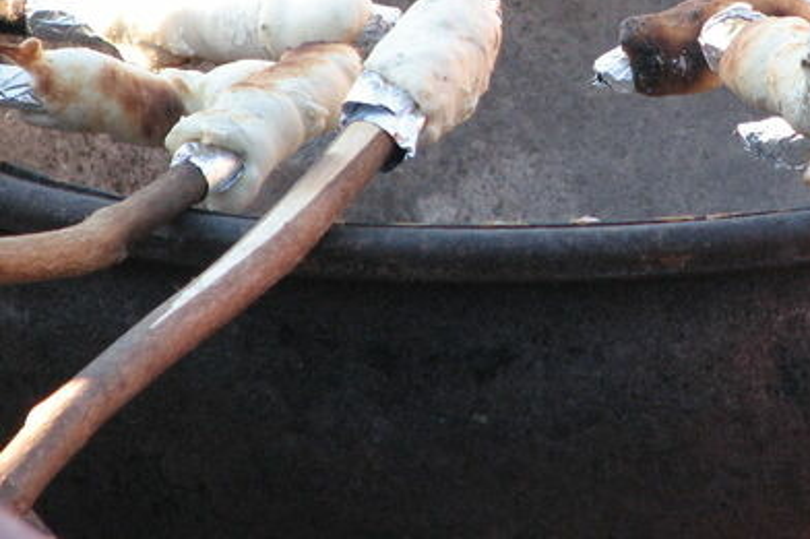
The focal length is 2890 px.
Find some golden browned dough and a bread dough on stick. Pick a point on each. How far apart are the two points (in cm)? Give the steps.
Golden browned dough: at (684, 21), depth: about 122.5 cm
Bread dough on stick: at (220, 19), depth: about 126.6 cm
Gap across the image: about 20.3 cm
Depth gap = 126.6 - 122.5 = 4.1 cm
Total distance = sqrt(gap across the image^2 + depth gap^2) = sqrt(20.3^2 + 4.1^2) = 20.7 cm
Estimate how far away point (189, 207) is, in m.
1.125
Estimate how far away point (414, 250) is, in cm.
110.1
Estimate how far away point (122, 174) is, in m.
1.531
